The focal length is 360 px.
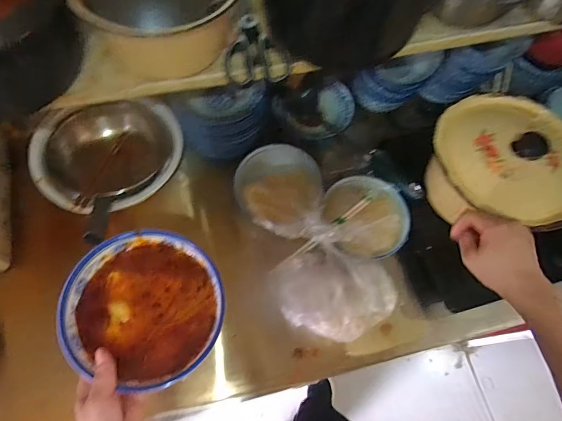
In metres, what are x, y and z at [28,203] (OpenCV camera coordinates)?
(-0.520, -0.014, 0.711)

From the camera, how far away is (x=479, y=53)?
28.54 inches

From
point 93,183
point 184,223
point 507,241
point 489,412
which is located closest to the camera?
point 507,241

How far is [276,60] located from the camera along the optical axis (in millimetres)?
508

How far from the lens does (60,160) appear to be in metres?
0.63

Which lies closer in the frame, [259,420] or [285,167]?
[285,167]

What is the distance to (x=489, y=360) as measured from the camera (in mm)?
1398

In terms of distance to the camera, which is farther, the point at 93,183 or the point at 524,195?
the point at 93,183

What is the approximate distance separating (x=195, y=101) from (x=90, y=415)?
0.50 meters

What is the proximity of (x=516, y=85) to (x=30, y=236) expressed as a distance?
3.425 ft

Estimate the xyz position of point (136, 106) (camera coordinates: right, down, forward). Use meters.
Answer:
(-0.272, -0.194, 0.677)

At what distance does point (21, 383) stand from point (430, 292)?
838 millimetres

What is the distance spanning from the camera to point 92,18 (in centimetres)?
38.8

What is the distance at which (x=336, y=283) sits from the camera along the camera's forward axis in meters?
0.57

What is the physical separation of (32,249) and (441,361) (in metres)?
1.44

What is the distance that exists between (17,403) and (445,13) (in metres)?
1.06

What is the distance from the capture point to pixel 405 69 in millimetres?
745

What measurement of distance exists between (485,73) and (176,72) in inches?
25.07

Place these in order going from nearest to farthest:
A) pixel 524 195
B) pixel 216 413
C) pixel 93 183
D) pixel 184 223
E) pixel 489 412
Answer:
pixel 524 195
pixel 93 183
pixel 184 223
pixel 216 413
pixel 489 412

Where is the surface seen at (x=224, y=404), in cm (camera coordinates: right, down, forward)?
(-20.1, 69.0, 122.5)

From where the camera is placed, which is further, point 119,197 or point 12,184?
point 12,184

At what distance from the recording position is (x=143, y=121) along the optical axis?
688mm

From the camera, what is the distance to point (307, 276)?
0.58 metres
